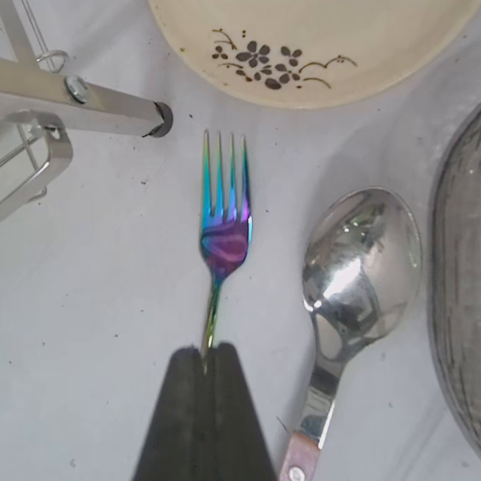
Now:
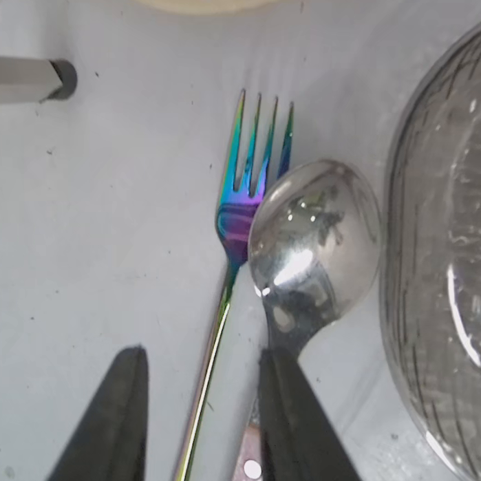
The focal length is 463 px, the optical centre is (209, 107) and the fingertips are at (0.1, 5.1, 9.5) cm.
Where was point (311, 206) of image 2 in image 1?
[362, 223]
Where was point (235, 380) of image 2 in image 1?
[281, 397]
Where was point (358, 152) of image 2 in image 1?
[402, 193]
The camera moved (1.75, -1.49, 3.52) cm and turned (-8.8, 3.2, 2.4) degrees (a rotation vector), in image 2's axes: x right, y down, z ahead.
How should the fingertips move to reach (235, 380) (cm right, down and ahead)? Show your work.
In image 1: (281, 397)
Lens distortion: small
With the camera's turn undone = (281, 397) rotated by (8.8, -3.2, -2.4) degrees = (260, 302)
Parallax in y = 302 - 380 = -78 px
Pixels from centre = 302 - 107 = 195 px
Depth = (focal length * move down - pixels from centre * move ahead) / parallax = (463 * (-1.49) - 195 * 3.52) / (-78) = (-689.87 - 686.4) / (-78) = -1376.27 / (-78) = 17.6 cm
Right of the camera ~ 1.0 cm
Down from the camera ~ 9.6 cm
Offset = (right, down, depth) - fingertips = (1.0, 9.6, 17.6) - (0.1, 5.1, 9.5) = (0.9, 4.5, 8.1) cm
Between the fingers? no
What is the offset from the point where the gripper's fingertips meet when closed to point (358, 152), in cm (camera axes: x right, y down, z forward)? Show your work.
In image 1: (402, 193)
Lens distortion: small, but non-square pixels can throw off triangulation
Depth by eye ~ 16.5 cm
Right of the camera = (x - centre x) * depth / focal length = (358 - 209) * 16.5 / 463 = 5.3 cm
Down from the camera = (y - centre y) * depth / focal length = (152 - 107) * 16.5 / 463 = 1.6 cm
Offset = (right, down, depth) - fingertips = (5.3, 1.6, 16.5) - (0.1, 5.1, 9.5) = (5.2, -3.5, 7.0) cm
Between the fingers? no
